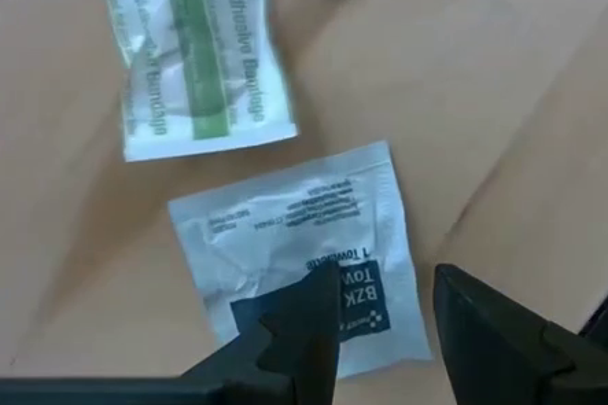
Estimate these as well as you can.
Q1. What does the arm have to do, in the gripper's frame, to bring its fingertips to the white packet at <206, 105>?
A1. 1.6 inches to the left, 1.7 inches up and 0.0 inches back.

